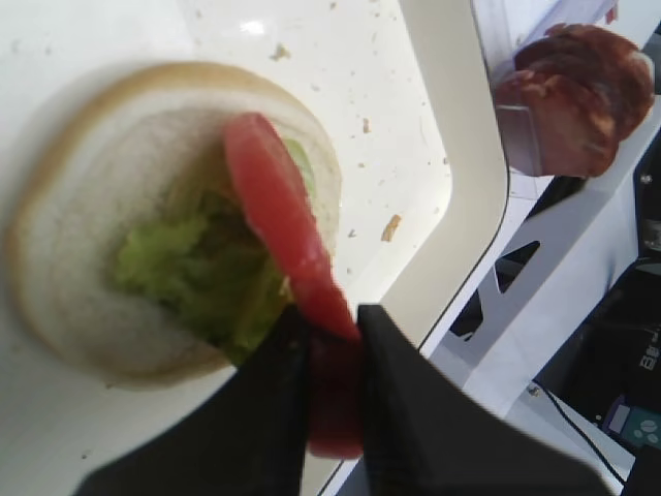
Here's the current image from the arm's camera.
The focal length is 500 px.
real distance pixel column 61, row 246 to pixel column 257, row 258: 4.4 centimeters.
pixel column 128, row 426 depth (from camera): 14.8 centimeters.
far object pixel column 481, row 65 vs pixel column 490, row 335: Pixel column 490, row 335.
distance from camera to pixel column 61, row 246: 11.0 centimeters.
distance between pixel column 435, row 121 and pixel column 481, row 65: 3.4 centimeters.
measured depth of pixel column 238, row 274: 12.7 centimeters.
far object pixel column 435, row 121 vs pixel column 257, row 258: Pixel column 435, row 121.
